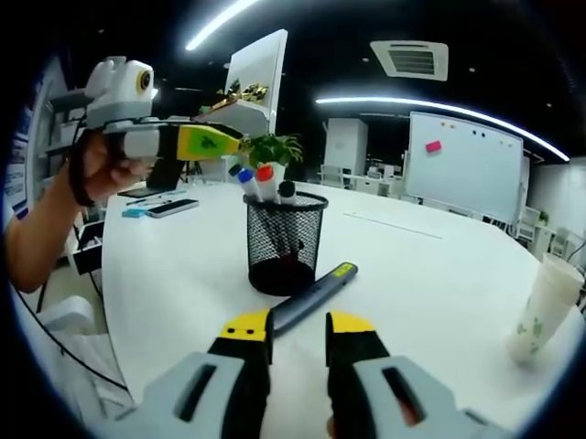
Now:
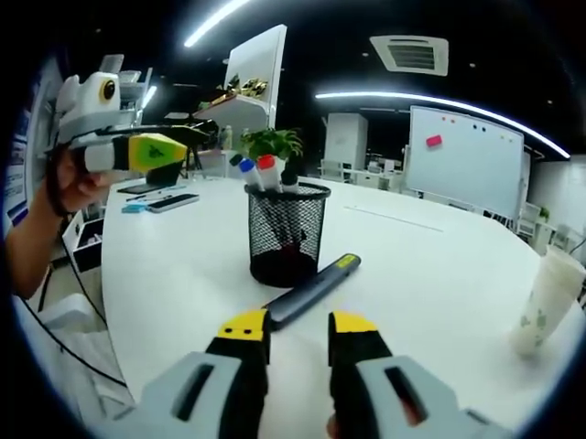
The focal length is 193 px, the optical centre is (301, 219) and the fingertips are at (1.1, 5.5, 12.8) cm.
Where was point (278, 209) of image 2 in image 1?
[276, 220]
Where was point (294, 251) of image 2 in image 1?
[291, 261]
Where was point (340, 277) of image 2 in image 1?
[336, 286]
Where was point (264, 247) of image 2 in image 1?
[262, 256]
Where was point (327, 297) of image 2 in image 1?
[324, 306]
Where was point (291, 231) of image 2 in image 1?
[289, 242]
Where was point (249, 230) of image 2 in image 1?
[247, 240]
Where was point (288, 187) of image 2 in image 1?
[286, 198]
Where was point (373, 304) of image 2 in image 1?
[371, 310]
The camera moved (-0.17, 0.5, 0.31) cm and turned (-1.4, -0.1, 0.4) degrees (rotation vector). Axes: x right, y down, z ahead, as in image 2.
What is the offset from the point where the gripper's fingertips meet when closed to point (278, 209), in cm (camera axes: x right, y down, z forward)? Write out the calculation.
In image 1: (276, 220)
Lens distortion: small
Without the rotation = (276, 220) rotated by (1.4, 0.1, -0.4) degrees = (276, 215)
Parallax in y = 215 - 209 = 6 px, too small to triangulate
Estimated depth: about 16.4 cm
Right of the camera = (x - centre x) * depth / focal length = (278 - 301) * 16.4 / 193 = -2.0 cm
Down from the camera = (y - centre y) * depth / focal length = (209 - 219) * 16.4 / 193 = -0.8 cm
From the fingertips = (right, down, depth) - fingertips = (-2.0, -0.8, 16.4) - (1.1, 5.5, 12.8) = (-3.1, -6.3, 3.6) cm
Would the fingertips close on that exact spot? no
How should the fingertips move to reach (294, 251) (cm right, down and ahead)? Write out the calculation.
In image 1: (291, 261)
Lens distortion: small
Without the rotation = (291, 261) rotated by (1.4, 0.1, -0.4) degrees = (292, 256)
Parallax in y = 256 - 251 = 5 px, too small to triangulate
Estimated depth: about 18.0 cm
Right of the camera = (x - centre x) * depth / focal length = (294 - 301) * 18.0 / 193 = -0.7 cm
Down from the camera = (y - centre y) * depth / focal length = (251 - 219) * 18.0 / 193 = 3.0 cm
From the fingertips = (right, down, depth) - fingertips = (-0.7, 3.0, 18.0) - (1.1, 5.5, 12.8) = (-1.8, -2.5, 5.2) cm
Would the fingertips close on that exact spot? no
